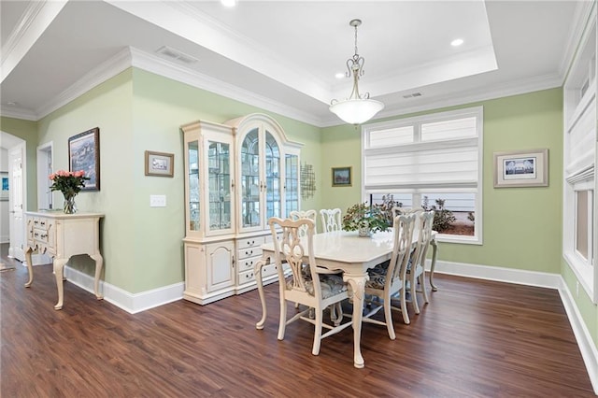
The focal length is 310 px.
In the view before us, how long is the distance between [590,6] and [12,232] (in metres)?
8.84

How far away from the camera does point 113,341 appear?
2600 mm

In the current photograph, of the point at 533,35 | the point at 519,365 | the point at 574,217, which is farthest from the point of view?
the point at 574,217

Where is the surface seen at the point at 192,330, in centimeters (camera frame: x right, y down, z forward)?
(-97, 120, 281)

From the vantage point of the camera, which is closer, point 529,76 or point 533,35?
point 533,35

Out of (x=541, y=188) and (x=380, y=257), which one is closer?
(x=380, y=257)

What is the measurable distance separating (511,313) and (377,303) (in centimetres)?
137

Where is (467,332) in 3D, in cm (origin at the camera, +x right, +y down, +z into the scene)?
(150, 118, 273)

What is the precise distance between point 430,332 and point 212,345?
1887 mm

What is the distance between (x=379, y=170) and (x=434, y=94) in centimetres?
151

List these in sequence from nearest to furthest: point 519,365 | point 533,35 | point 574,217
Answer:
point 519,365 → point 533,35 → point 574,217

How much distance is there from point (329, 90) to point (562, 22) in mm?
3010

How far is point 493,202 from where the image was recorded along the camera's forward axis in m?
4.41

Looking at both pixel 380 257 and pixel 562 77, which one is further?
pixel 562 77

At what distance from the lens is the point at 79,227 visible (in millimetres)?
3512

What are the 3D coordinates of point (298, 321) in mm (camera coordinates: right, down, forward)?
(-4, 1180, 2961)

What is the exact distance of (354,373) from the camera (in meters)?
2.12

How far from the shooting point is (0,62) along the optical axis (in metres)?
3.90

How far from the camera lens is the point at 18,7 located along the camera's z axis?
2.93 metres

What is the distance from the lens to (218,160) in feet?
12.4

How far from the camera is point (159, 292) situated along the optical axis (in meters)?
3.45

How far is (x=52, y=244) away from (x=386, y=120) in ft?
16.6

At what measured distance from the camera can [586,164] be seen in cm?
257
